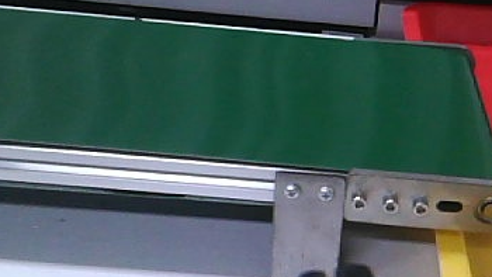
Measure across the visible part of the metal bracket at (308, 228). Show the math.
Actual size: about 3.2 cm
Endpoints: (274, 227), (340, 229)
Size in the image = sqrt((340 - 274)^2 + (229 - 227)^2) = 66 px
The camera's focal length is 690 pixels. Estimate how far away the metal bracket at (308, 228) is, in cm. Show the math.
Distance from the camera = focal length * actual size / size in the image = 690 * 3.2 / 66 = 33.5 cm
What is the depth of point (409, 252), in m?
0.378
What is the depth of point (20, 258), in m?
0.356
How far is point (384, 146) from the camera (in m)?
0.338
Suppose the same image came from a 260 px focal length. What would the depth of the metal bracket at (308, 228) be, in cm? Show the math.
Distance from the camera = focal length * actual size / size in the image = 260 * 3.2 / 66 = 12.6 cm
